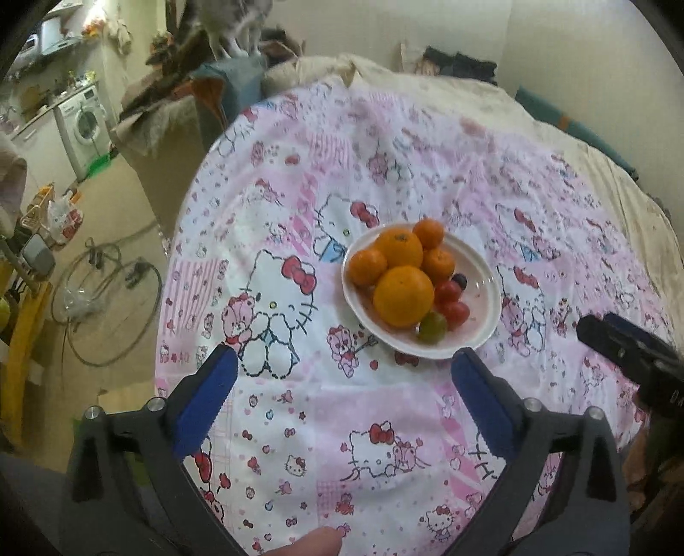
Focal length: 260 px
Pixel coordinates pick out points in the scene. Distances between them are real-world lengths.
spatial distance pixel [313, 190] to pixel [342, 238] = 100 mm
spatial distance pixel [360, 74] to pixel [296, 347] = 946 mm
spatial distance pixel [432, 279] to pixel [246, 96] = 484 mm
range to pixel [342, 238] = 348 mm
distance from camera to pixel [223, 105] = 354 mm
